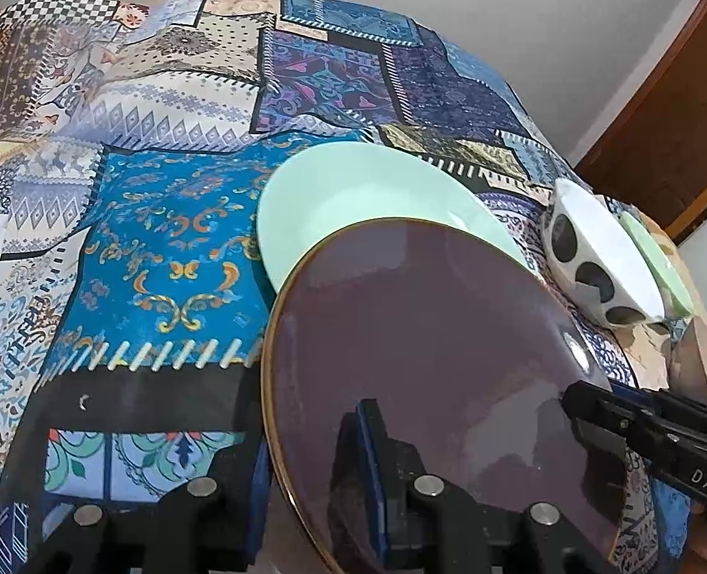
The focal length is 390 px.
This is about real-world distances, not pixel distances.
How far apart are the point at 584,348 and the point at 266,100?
14.64 inches

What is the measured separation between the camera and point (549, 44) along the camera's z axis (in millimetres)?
1367

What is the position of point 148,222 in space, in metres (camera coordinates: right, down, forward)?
(-0.118, -0.040, 0.199)

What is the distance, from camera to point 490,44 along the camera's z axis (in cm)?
135.4

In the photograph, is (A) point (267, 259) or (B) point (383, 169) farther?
(B) point (383, 169)

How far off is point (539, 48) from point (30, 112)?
6.199ft

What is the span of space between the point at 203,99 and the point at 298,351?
1.073 feet

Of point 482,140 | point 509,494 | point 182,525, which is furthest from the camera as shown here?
point 482,140

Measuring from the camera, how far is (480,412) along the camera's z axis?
0.154m

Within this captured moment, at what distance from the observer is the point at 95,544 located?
4.8 centimetres

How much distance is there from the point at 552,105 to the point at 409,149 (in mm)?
1978

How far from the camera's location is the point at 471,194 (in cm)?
26.3

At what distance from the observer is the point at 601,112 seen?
1.786 meters

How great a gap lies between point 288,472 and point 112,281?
0.472ft

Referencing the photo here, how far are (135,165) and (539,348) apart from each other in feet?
1.069

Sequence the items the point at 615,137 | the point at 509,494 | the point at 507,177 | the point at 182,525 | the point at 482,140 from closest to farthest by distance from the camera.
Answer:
the point at 182,525 < the point at 509,494 < the point at 507,177 < the point at 482,140 < the point at 615,137

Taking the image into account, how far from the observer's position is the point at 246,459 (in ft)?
0.283

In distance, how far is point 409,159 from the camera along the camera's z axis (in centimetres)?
25.6

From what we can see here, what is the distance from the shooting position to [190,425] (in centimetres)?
12.8

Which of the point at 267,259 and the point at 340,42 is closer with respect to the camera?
the point at 267,259

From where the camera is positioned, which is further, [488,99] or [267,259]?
[488,99]

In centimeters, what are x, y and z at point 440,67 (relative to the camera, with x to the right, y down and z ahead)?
(15.2, -36.7, 55.6)

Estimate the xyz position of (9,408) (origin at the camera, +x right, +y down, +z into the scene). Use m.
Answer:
(-0.175, 0.059, 0.130)
